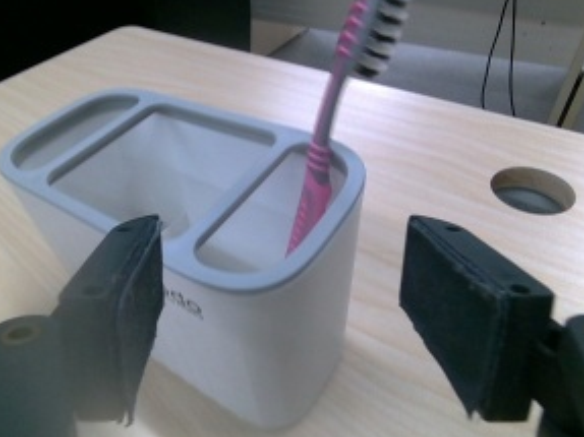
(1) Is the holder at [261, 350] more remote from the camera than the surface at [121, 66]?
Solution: No.
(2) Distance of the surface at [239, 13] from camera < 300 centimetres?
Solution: Yes.
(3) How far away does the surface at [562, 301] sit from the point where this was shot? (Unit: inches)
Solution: 9.9
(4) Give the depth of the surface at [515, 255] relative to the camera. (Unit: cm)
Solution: 27.5
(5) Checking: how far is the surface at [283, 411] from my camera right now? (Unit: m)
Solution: 0.188
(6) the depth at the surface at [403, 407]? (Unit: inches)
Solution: 8.3
